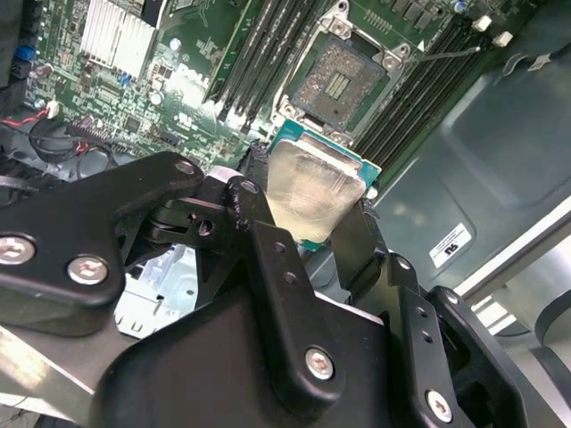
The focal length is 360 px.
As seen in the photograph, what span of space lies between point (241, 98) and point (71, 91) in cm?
13.8

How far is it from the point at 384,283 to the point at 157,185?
0.073 meters

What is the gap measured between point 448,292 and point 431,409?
58 mm

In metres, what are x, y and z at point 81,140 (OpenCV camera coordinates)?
(-0.171, -0.061, 0.298)

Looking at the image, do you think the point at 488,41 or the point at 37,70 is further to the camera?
the point at 37,70

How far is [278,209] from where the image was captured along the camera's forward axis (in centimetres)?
15.2

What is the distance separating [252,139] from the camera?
30.4cm

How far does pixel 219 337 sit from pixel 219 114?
0.238 metres

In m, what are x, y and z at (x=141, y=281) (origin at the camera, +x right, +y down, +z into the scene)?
(-0.122, 0.059, 0.302)

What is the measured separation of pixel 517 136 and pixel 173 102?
0.816ft

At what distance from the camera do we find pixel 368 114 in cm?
28.8

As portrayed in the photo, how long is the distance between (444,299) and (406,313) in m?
0.028

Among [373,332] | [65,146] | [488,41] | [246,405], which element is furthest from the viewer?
[65,146]

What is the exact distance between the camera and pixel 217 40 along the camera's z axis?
260 mm

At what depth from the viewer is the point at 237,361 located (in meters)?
0.063

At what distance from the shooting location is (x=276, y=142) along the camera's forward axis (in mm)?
137

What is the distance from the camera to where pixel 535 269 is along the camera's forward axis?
0.330 metres

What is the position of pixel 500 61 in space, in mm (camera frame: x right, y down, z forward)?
(160, -111, 259)

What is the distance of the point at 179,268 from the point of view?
0.282m

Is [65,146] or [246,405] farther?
[65,146]

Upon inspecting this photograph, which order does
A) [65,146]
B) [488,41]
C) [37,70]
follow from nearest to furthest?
[488,41], [37,70], [65,146]

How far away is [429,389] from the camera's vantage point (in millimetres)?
69
